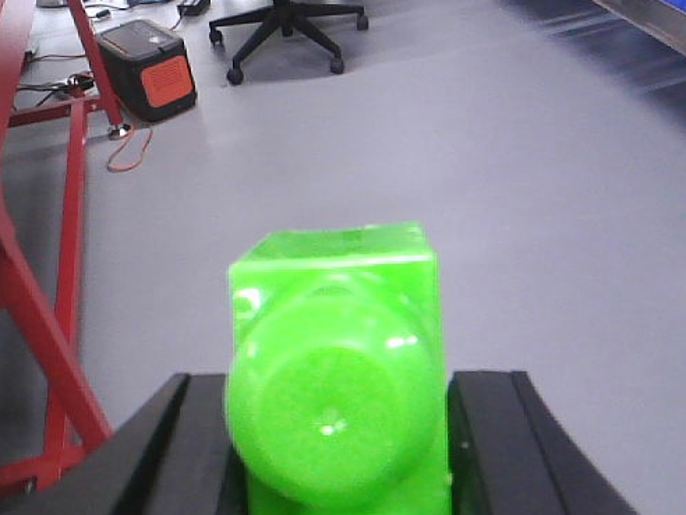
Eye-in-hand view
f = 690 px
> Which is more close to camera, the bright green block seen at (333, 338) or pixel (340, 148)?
bright green block seen at (333, 338)
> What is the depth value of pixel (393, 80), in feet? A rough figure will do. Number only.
8
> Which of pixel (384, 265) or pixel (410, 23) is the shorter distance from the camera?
pixel (384, 265)
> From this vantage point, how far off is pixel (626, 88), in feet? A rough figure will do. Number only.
7
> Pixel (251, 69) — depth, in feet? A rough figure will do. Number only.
8
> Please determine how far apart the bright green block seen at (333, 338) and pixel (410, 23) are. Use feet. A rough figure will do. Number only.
9
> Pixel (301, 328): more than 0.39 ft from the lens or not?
No.
